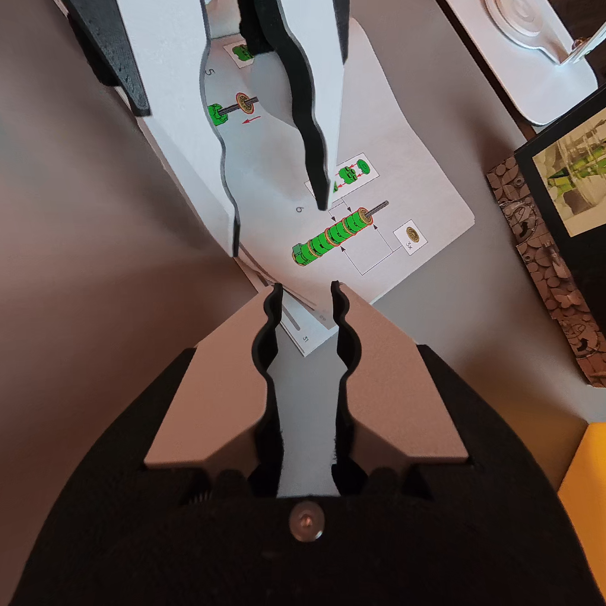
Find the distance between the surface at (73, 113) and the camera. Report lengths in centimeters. The camera is 16.2 centimeters from the surface at (73, 113).
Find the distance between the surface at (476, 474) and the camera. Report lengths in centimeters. The camera is 5.8 centimeters from the surface at (476, 474).
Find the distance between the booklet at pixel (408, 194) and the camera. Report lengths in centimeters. The camera is 21.8 centimeters from the booklet at pixel (408, 194).
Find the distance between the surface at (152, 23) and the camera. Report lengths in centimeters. The camera is 9.5 centimeters from the surface at (152, 23).
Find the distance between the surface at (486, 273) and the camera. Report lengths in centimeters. The camera is 22.3 centimeters from the surface at (486, 273).
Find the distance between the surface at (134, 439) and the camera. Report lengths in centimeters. The camera is 6.8 centimeters from the surface at (134, 439).
